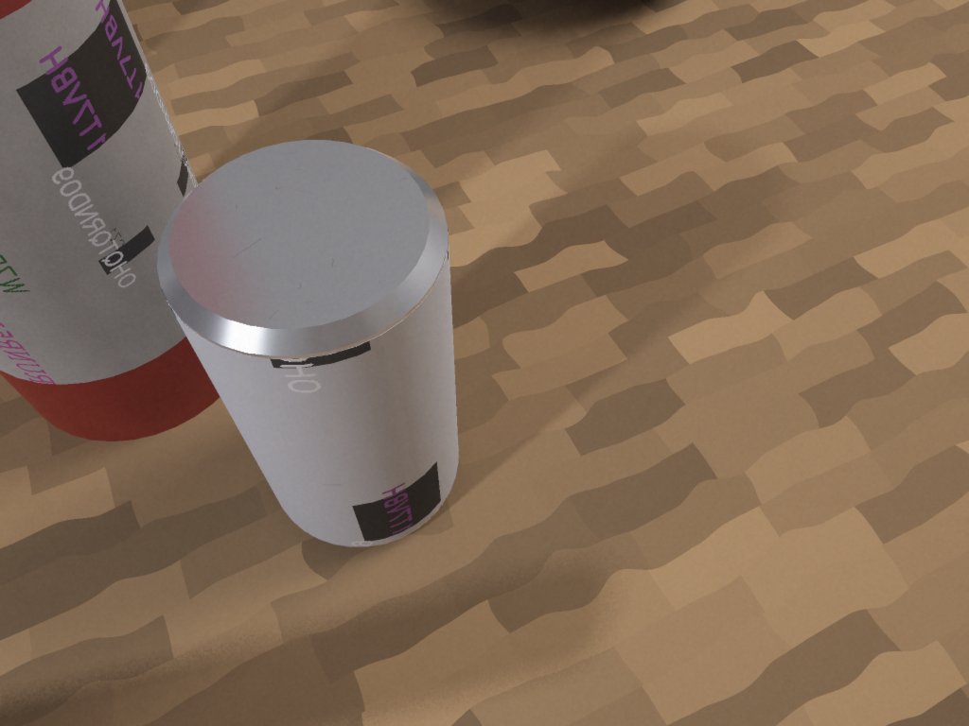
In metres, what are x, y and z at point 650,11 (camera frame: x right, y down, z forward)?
(0.095, -0.202, 0.429)

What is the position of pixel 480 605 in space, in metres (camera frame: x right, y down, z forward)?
(-0.001, 0.079, 0.243)

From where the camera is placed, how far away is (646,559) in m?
0.252

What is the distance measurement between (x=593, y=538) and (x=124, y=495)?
0.540ft

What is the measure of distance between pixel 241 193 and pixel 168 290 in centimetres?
2.9

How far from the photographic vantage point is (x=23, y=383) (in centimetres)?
24.6

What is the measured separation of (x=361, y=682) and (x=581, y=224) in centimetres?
20.9

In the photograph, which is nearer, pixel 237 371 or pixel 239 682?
pixel 237 371

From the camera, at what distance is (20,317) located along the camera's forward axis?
0.212m

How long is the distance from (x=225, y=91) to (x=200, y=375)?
190 millimetres

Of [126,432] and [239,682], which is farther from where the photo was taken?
[126,432]

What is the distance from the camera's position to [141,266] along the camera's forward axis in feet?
0.724

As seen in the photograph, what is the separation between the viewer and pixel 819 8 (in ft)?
1.420

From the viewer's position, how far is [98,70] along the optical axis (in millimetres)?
182

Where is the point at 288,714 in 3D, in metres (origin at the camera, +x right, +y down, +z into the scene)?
(-0.059, 0.106, 0.225)

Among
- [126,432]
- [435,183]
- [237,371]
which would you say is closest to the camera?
[237,371]

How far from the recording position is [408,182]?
0.580 feet

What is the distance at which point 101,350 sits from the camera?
9.14 inches

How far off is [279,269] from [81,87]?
0.071 meters

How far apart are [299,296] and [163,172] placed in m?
0.090

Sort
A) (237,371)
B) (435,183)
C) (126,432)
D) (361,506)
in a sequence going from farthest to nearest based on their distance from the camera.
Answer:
(435,183) > (126,432) > (361,506) > (237,371)

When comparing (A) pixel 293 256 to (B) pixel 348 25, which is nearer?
(A) pixel 293 256

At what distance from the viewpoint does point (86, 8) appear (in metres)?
0.174
